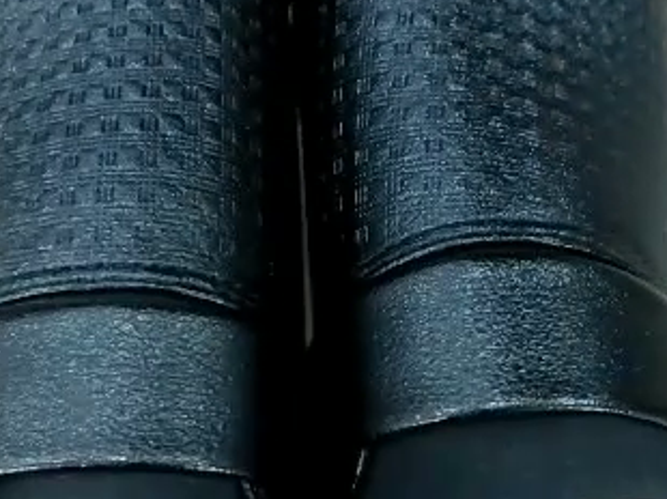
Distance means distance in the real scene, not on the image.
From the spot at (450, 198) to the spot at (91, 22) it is 6.3 centimeters.
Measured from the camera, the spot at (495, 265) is 11.0 centimeters away.
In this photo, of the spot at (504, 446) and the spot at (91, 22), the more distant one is the spot at (91, 22).
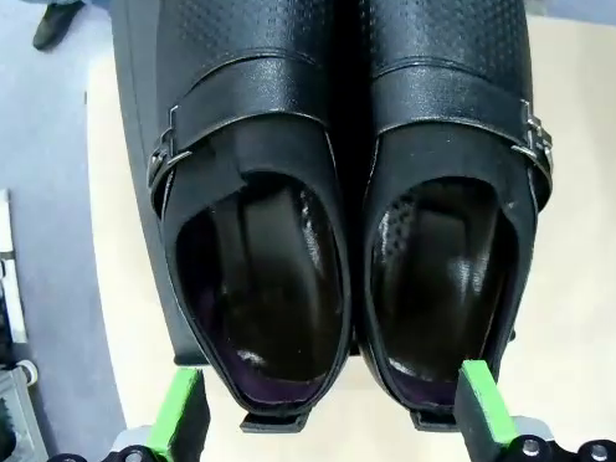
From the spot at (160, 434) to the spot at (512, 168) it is 13.3 centimeters.
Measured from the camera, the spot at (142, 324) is 33.4 centimeters away.
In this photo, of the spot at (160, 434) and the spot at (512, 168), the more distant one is the spot at (512, 168).
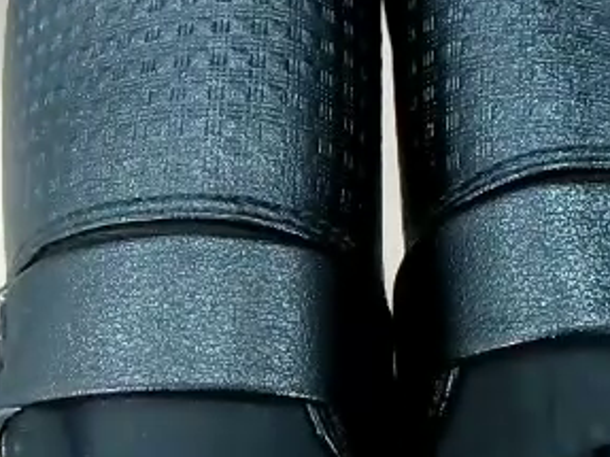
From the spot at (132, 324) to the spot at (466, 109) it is 5.8 centimeters.
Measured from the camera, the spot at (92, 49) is 12.0 centimeters away.
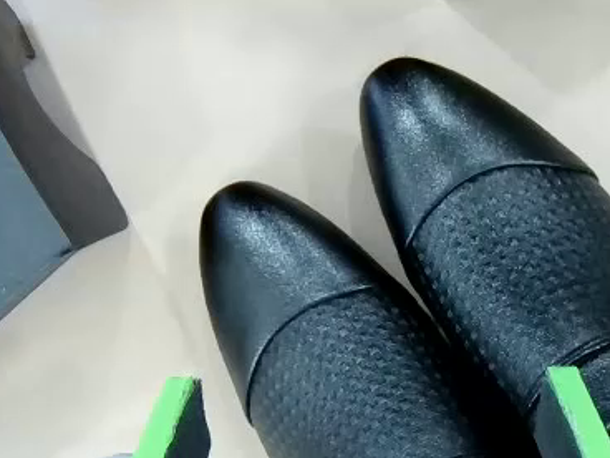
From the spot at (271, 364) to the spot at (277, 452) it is 3.4 centimeters.
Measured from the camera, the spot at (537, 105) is 24.6 centimeters away.
